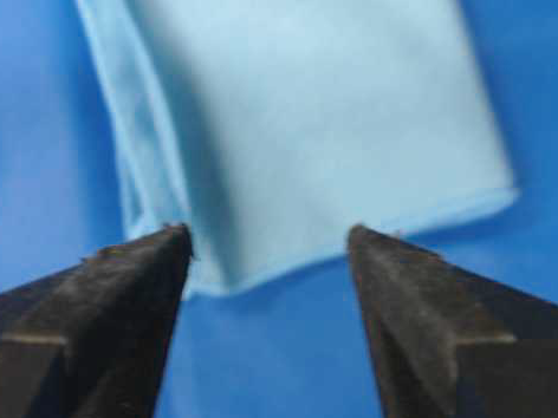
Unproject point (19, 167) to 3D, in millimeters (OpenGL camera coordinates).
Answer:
(-106, 17, -316)

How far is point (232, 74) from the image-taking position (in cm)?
30.8

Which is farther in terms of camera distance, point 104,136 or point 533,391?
point 104,136

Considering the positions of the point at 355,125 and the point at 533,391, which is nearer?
the point at 533,391

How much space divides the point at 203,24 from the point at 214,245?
0.091 metres

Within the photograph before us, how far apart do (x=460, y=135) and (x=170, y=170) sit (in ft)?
0.373

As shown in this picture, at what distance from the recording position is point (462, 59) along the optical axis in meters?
0.309

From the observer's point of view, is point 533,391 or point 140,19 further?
point 140,19

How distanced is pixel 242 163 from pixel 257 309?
58 millimetres

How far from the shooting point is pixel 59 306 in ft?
0.321

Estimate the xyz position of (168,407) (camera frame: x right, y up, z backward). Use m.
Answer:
(-0.042, -0.076, -0.291)

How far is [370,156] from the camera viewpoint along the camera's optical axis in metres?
0.299

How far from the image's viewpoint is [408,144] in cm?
30.0

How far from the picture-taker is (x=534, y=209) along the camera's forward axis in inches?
11.80

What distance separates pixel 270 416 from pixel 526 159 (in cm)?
14.2

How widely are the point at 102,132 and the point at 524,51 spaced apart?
0.580 ft

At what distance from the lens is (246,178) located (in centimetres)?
30.1

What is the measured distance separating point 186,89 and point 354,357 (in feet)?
0.407

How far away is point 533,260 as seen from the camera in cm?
29.5

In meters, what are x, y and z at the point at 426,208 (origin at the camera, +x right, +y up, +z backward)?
(0.056, 0.000, -0.295)

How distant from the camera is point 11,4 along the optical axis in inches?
13.13
